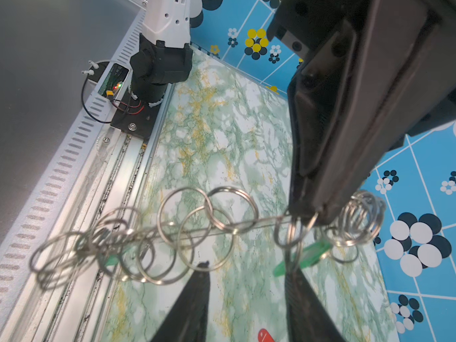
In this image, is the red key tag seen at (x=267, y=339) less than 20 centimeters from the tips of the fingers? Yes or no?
no
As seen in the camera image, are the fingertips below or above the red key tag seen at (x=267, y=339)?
above
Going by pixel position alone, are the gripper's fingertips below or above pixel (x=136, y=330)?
above
